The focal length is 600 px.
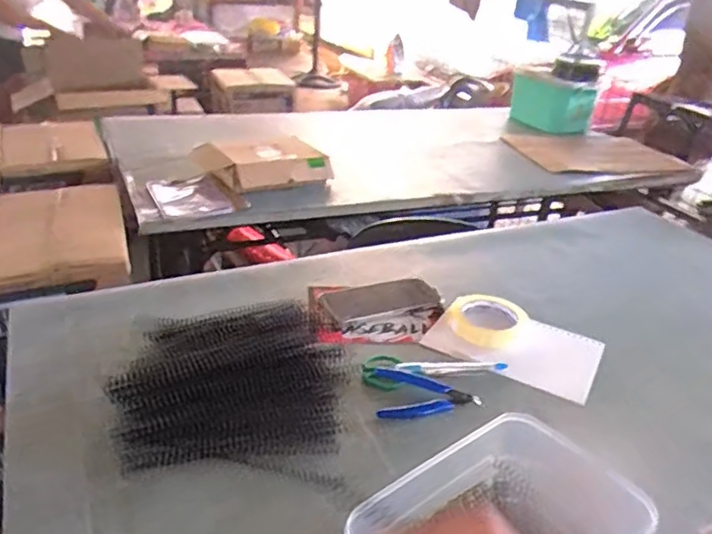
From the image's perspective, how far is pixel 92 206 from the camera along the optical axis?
149.2 centimetres

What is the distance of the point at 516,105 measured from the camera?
2654mm

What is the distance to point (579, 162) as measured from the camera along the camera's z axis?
2.338 meters

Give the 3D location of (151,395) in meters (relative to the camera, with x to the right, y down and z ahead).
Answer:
(-0.224, 0.141, 0.654)

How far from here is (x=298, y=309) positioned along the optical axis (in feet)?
2.732

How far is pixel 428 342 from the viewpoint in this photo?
0.809 meters

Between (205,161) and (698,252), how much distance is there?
3.893ft

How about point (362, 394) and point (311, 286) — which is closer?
point (362, 394)

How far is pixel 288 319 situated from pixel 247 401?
0.575 ft

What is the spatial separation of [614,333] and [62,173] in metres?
1.638

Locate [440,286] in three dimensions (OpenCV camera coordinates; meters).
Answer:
(0.145, 0.033, 1.026)

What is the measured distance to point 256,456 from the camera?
605mm

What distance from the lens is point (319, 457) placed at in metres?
0.609

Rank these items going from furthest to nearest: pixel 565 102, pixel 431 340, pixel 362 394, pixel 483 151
1. pixel 565 102
2. pixel 483 151
3. pixel 431 340
4. pixel 362 394

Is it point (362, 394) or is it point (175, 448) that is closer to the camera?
point (175, 448)

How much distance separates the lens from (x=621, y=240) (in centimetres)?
112.4

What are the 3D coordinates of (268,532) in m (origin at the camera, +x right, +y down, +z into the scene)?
(-0.079, 0.241, 0.541)

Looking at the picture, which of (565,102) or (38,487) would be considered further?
(565,102)

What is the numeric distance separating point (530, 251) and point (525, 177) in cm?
106.9

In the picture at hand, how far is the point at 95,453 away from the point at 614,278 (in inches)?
34.75

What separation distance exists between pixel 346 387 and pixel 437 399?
0.107 m

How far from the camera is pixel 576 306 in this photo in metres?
1.030

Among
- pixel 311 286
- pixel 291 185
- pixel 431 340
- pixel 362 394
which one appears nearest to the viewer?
pixel 362 394
